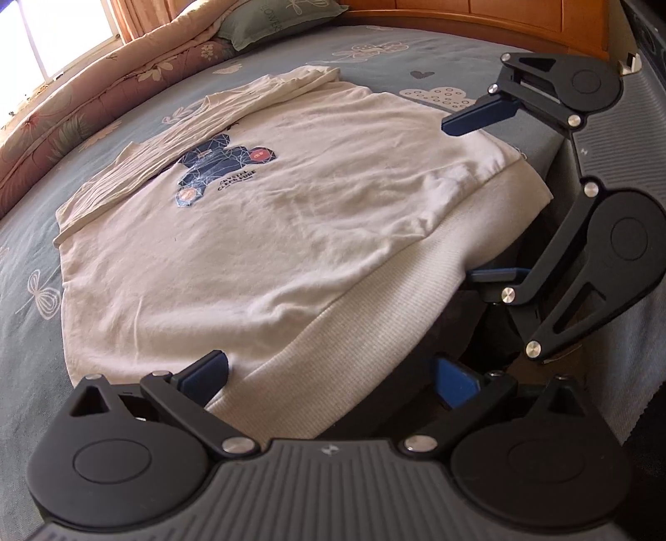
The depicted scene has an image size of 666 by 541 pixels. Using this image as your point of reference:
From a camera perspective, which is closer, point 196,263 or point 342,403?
point 342,403

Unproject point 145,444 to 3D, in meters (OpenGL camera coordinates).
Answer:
(-0.041, -0.036, -0.053)

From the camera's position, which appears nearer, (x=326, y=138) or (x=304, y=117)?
(x=326, y=138)

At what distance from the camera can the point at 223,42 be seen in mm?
771

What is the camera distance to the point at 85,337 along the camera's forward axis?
0.178 meters

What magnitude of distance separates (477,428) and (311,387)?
9.0 cm

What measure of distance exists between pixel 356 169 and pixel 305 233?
81 millimetres

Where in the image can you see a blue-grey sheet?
(25, 300)

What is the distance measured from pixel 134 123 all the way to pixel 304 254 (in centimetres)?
65.6

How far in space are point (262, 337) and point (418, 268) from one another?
0.297 ft

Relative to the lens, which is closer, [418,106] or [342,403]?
[342,403]

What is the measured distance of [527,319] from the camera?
0.118 m

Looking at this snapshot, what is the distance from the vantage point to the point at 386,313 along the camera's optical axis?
0.153 metres

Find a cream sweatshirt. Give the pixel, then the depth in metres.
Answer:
(258, 249), 0.203 metres

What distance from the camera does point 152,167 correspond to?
310mm

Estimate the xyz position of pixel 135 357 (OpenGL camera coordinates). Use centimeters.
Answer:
(-12.3, -4.8, -16.5)

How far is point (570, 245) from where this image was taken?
4.07 inches

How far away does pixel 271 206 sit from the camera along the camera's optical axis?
0.714ft

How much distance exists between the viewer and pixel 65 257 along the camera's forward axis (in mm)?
240
